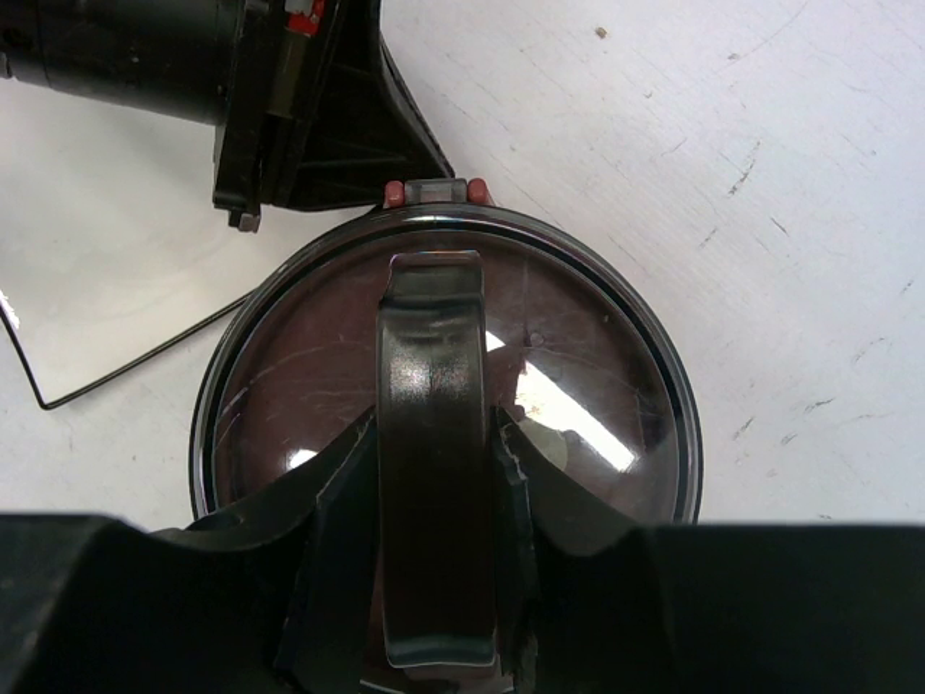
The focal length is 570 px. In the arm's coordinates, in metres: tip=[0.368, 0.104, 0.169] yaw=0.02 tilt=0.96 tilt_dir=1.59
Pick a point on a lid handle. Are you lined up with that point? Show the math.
Lid handle: at (429, 331)
Where the gripper would land, going straight down: (439, 418)
Offset right in the image ≈ -0.001 m
Offset up in the image ≈ 0.020 m
Image right, in the arm's axes = (cos(yaw), sin(yaw)) = (cos(0.02), sin(0.02)) = (1.000, 0.020)
Image up, in the arm's axes = (-sin(yaw), cos(yaw)) = (-0.020, 1.000)
Move = offset right · image right + offset up · image up = -0.001 · (1.000, 0.020) + 0.020 · (-0.020, 1.000) = (-0.001, 0.020) m
Goal = tip + move = (0.368, 0.104) + (-0.001, 0.020) = (0.367, 0.124) m
Length of the move = √((-0.001)² + 0.020²) = 0.02002 m
Lined up (within 0.02 m)? 0.02002 ≥ 0.02, so no
